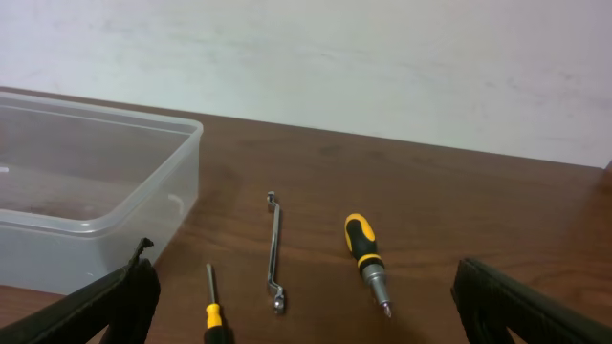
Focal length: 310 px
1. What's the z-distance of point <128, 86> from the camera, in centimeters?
Around 59.6 cm.
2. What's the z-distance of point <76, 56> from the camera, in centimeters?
Around 57.8 cm.
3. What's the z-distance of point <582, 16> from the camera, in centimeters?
Around 46.3 cm.
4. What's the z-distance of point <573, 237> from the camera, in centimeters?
Around 40.7 cm.
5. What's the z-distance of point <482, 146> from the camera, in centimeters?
Around 58.7 cm.
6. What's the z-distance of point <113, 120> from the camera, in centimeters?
Around 32.9 cm.
